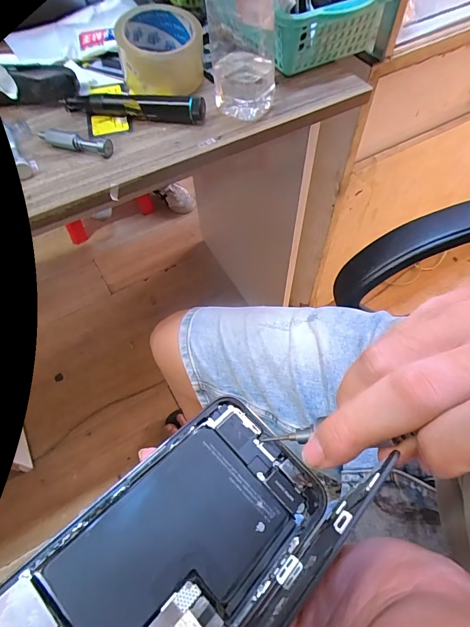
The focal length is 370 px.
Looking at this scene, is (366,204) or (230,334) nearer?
(230,334)

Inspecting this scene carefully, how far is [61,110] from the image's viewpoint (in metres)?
0.439

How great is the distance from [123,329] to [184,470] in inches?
39.85

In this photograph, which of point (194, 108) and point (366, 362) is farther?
point (194, 108)

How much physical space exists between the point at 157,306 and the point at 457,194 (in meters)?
0.904

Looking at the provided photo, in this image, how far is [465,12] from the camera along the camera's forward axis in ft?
1.883

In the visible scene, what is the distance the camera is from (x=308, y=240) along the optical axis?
0.781 meters

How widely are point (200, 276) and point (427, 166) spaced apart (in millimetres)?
735

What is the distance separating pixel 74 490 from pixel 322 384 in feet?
2.585

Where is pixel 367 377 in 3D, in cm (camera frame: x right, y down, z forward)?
(5.7, 2.8, 15.9)

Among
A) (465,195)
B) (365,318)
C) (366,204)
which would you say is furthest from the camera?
(465,195)

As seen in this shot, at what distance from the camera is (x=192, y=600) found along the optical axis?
0.149 m

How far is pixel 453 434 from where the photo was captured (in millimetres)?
125

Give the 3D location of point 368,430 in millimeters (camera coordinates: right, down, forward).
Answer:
(51, 45, 141)

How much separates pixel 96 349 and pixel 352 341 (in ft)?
2.924

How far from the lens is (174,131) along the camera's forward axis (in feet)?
1.347

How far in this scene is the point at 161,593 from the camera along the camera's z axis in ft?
0.487

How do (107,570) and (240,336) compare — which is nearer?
(107,570)

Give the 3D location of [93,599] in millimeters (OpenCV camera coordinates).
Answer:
(-55, 111, 143)

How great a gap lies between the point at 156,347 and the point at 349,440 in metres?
0.424

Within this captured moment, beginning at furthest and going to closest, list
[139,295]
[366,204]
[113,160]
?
[139,295] → [366,204] → [113,160]

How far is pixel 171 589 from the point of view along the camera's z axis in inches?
5.90

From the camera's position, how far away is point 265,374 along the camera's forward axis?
0.445 m
